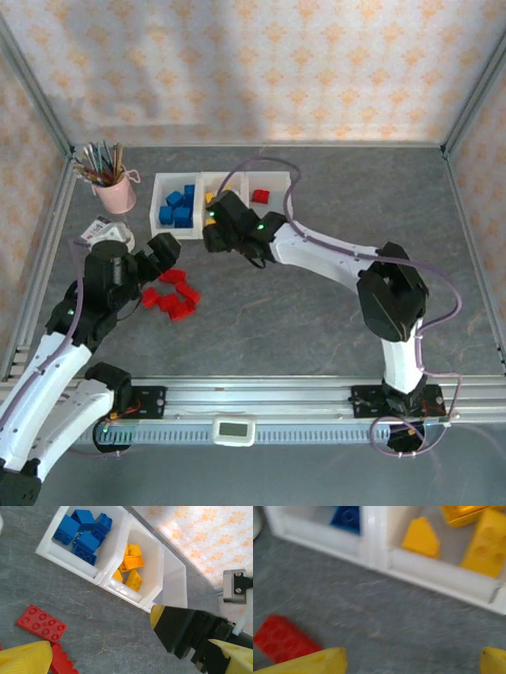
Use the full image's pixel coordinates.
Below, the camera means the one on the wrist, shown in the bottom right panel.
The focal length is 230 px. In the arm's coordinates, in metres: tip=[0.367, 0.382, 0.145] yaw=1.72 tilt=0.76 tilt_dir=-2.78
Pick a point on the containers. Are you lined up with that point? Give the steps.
Containers: at (377, 517)
Going straight down, the gripper lands at: (439, 647)
Gap right in the picture ≈ -0.037 m
Gap up in the picture ≈ 0.097 m
Picture right, in the arm's axes = (cos(yaw), sin(yaw)) = (cos(1.72), sin(1.72)) = (-0.149, 0.989)
Picture up, in the arm's axes = (-sin(yaw), cos(yaw)) = (-0.989, -0.149)
Move = gap right * picture right + gap up * picture up = -0.037 * (-0.149, 0.989) + 0.097 * (-0.989, -0.149) = (-0.090, -0.051) m
Target = tip + move = (0.367, 0.382) + (-0.090, -0.051) = (0.277, 0.331) m
Length of the move = sqrt((-0.090)^2 + (-0.051)^2) = 0.103 m
Lined up (within 0.02 m)? 0.103 >= 0.02, so no
